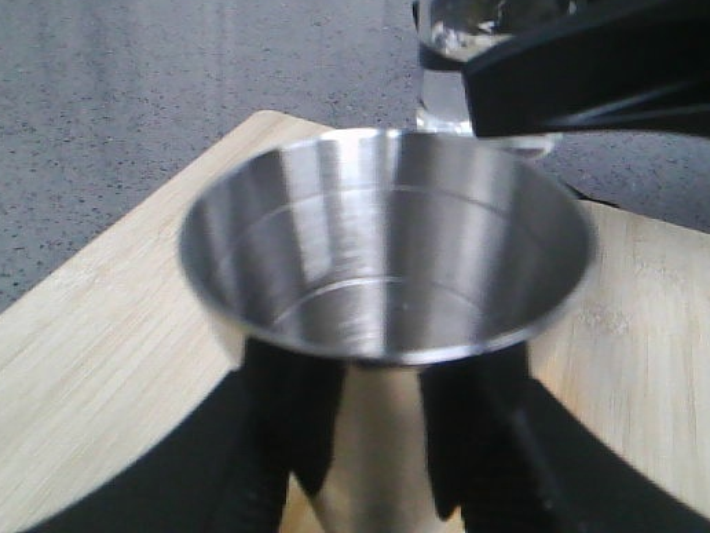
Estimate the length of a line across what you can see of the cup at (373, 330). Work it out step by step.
Actual size: about 4.2 cm
Edges: (249, 393), (587, 223)
Size in pixels = sqrt((587 - 249)^2 + (393 - 223)^2) = 378 px
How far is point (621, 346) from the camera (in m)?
0.248
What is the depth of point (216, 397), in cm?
8.6
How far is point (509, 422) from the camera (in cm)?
8.0
